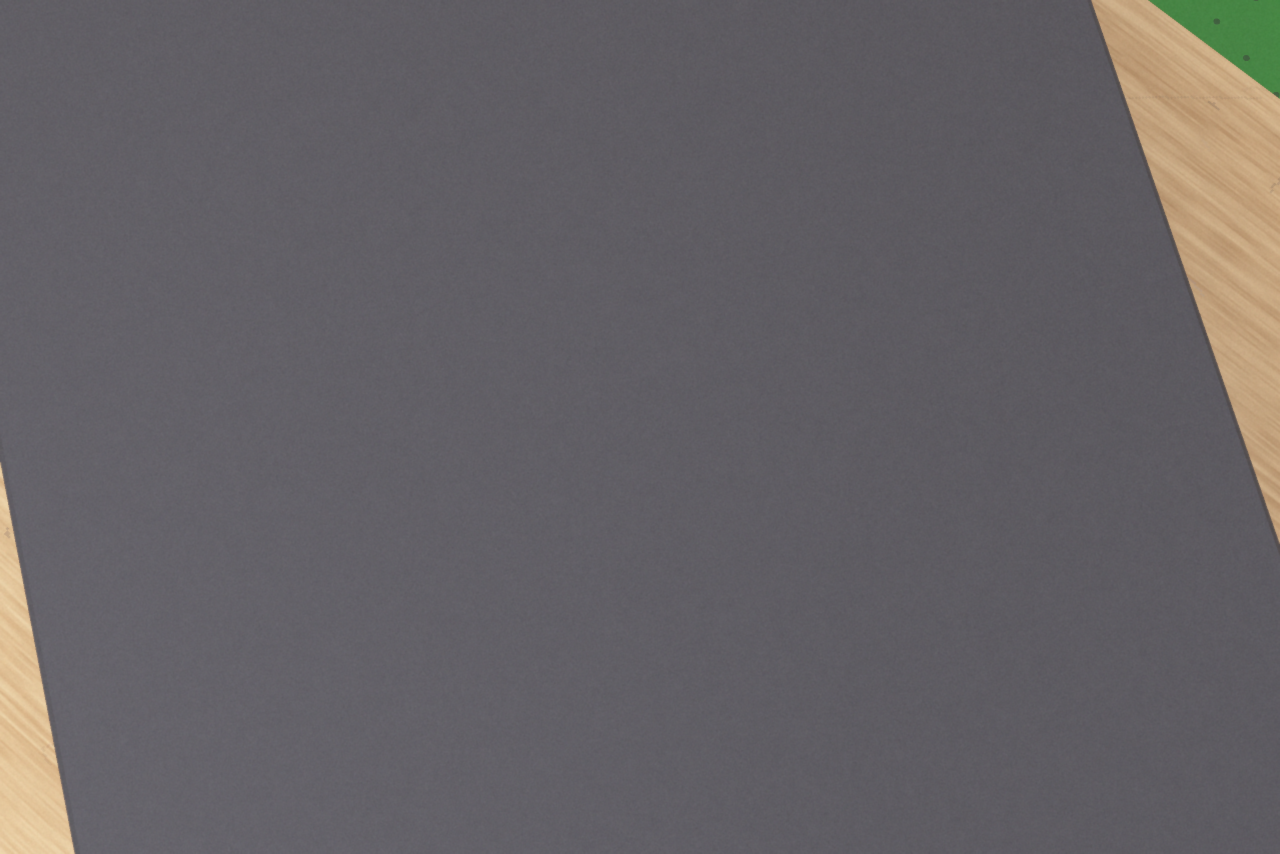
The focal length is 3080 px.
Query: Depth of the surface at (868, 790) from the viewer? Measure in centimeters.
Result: 39 cm
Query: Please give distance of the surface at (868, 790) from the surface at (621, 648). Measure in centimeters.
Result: 4 cm
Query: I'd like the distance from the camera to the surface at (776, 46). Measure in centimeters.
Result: 43 cm
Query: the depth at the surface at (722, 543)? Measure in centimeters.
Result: 40 cm
